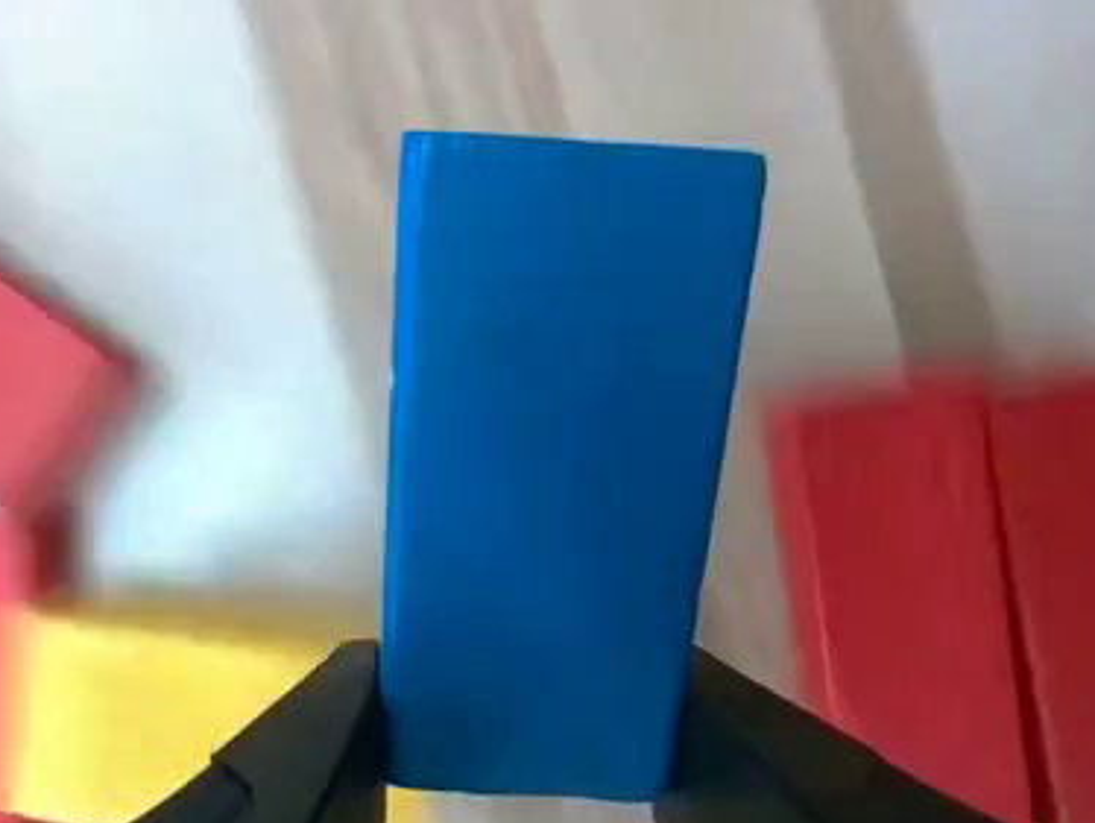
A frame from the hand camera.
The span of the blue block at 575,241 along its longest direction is 57 millimetres.
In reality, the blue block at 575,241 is 28 millimetres wide.
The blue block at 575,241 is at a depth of 73 millimetres.
